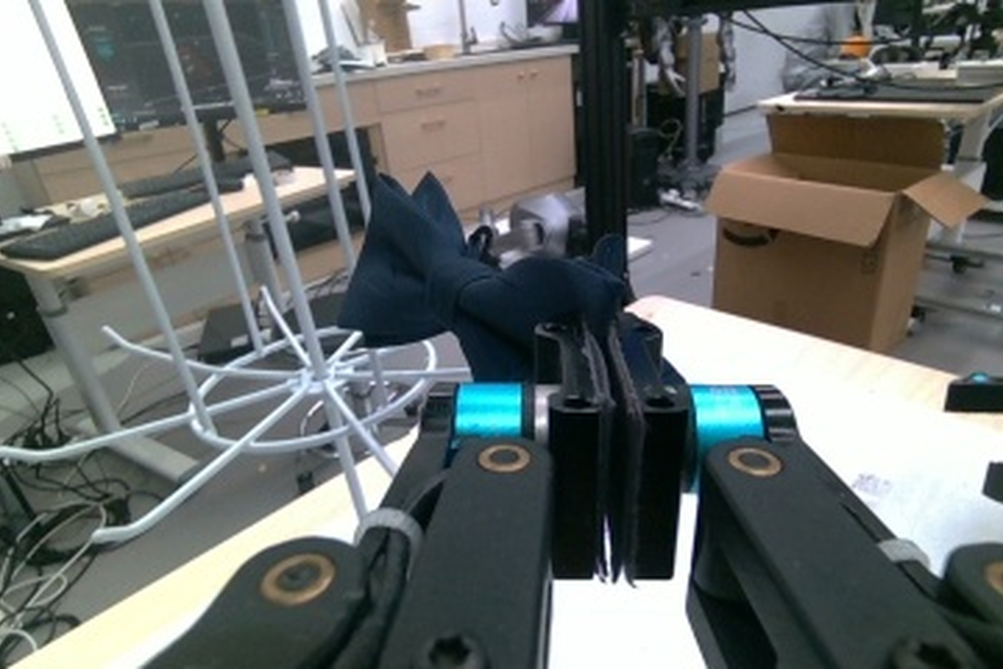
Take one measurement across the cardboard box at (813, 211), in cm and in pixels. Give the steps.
Physical span ≈ 60.5 cm
Edge pixels: (714, 185), (924, 241)
Apparent span = √((924 − 714)² + (241 − 185)²) = 217 px
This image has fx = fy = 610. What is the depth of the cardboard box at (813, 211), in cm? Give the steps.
Distance = focal length × physical span ÷ apparent span = 610 × 60.5 ÷ 217 = 170.1 cm
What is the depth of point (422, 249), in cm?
16.1
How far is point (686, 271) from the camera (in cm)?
259.8
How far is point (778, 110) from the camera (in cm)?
185.1
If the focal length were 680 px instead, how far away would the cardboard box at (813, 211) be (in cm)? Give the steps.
Distance = focal length × physical span ÷ apparent span = 680 × 60.5 ÷ 217 = 189.6 cm
